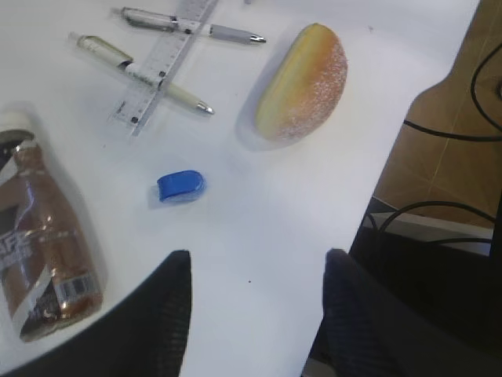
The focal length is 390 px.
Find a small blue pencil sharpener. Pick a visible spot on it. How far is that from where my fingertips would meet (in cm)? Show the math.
Where the fingertips would meet: pixel (258, 277), depth ~ 12.0 cm
Small blue pencil sharpener: pixel (180, 186), depth ~ 30.8 cm
Forward = object depth - fingertip depth = 30.8 - 12.0 = 18.8 cm
Right of the fingertips ~ -5.9 cm
Down from the fingertips ~ -2.3 cm
Total distance = sqrt(forward**2 + right**2 + down**2) = sqrt(18.8**2 + (-5.9)**2 + (-2.3)**2) = 19.8 cm
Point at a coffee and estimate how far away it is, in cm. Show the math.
Position in the image: (43, 243)
Edges: (10, 144), (63, 327)
Span in pixels = sqrt((63 - 10)**2 + (327 - 144)**2) = 191 px
Physical span ~ 13.9 cm
Distance from the camera = focal length * physical span / span in pixels = 390 * 13.9 / 191 = 28.4 cm
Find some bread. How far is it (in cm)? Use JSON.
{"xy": [302, 83], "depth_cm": 32.1}
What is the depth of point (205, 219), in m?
0.340
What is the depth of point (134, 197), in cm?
33.6
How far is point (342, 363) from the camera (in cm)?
10.3
